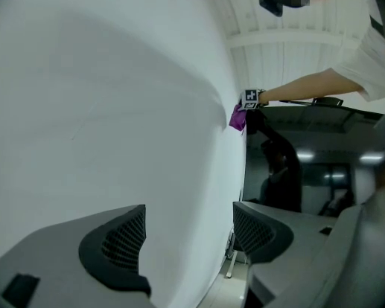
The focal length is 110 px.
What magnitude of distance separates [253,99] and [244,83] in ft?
5.03

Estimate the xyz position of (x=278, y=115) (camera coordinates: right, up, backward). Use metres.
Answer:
(0.445, 0.199, -0.482)

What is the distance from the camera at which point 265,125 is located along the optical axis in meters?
0.49

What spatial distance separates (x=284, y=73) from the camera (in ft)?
3.85

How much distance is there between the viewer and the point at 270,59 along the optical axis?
1.07 m

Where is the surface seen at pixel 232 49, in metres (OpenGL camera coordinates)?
(0.541, 1.375, -1.109)

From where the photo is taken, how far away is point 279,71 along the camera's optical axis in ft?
3.83

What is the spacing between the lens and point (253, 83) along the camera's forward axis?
1517mm

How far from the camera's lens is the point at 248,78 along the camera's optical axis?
1466 mm

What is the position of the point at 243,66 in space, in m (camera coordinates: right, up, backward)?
(0.753, 1.265, -1.289)

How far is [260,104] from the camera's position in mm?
488

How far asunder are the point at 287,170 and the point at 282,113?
0.994 feet

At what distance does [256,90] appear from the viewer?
44.1cm

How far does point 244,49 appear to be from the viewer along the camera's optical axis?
3.500 ft
